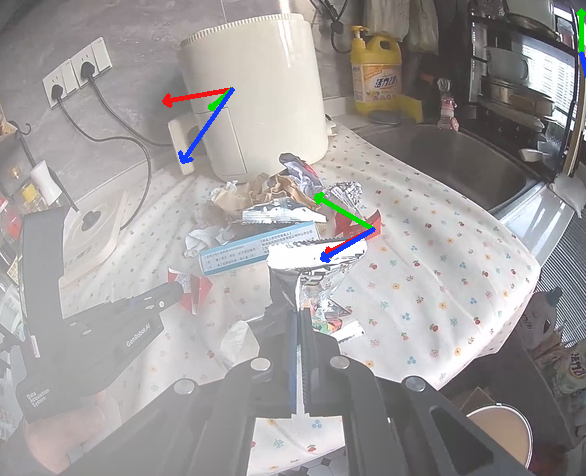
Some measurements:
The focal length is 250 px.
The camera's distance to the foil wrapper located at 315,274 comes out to 12.8 cm.
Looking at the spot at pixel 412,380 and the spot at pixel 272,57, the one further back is the spot at pixel 272,57.
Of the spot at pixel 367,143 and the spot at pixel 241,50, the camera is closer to the spot at pixel 241,50.
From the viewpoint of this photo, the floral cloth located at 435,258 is 22.6 cm away.
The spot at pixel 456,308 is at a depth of 18.4 cm.
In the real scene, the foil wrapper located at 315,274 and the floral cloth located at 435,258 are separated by 16.9 cm, point to point.
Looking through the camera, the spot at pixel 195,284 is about 21.9 cm away.
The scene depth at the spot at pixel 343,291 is 22.2 cm.
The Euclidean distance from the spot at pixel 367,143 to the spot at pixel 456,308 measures 35.0 cm.
